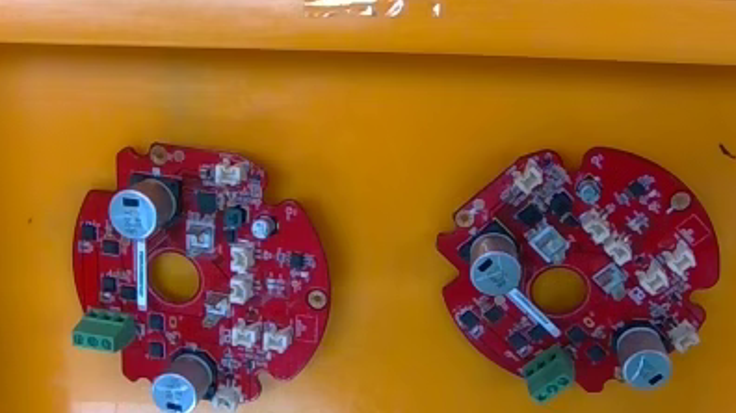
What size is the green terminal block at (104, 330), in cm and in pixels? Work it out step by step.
True size ~ 2.0 cm
Edge pixels: (76, 326), (136, 336)
Size in the image = sqrt((136 - 76)**2 + (336 - 326)**2) = 61 px
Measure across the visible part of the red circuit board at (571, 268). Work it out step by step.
True size ~ 9.1 cm
Edge pixels: (457, 323), (702, 206)
Size in the image = sqrt((702 - 457)**2 + (323 - 206)**2) = 272 px
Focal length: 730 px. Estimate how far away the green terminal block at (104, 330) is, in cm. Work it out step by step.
Depth = focal length * true size / size in the image = 730 * 2.0 / 61 = 23.9 cm
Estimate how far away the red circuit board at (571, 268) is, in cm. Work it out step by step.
Depth = focal length * true size / size in the image = 730 * 9.1 / 272 = 24.4 cm
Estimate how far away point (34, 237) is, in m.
0.252
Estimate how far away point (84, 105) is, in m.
0.237
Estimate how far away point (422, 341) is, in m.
0.266
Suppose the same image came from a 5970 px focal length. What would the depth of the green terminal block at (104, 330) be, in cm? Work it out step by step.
Depth = focal length * true size / size in the image = 5970 * 2.0 / 61 = 195.7 cm
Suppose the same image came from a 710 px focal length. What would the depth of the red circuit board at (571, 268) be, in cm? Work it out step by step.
Depth = focal length * true size / size in the image = 710 * 9.1 / 272 = 23.8 cm
